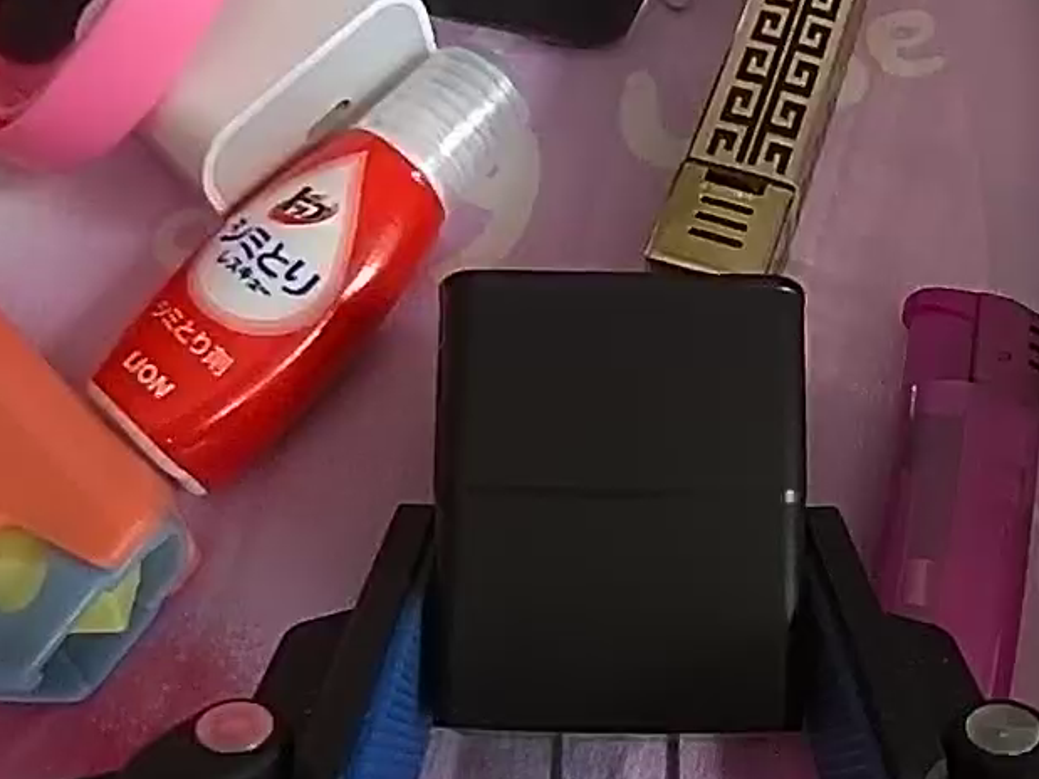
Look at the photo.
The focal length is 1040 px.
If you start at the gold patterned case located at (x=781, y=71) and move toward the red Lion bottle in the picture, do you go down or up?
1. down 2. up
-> 1
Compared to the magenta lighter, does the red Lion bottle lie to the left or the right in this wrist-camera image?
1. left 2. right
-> 1
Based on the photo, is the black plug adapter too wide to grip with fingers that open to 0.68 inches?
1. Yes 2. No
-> 1
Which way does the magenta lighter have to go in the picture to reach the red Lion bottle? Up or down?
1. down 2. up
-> 2
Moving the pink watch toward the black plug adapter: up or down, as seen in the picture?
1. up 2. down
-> 2
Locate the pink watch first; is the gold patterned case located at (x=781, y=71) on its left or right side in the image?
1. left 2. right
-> 2
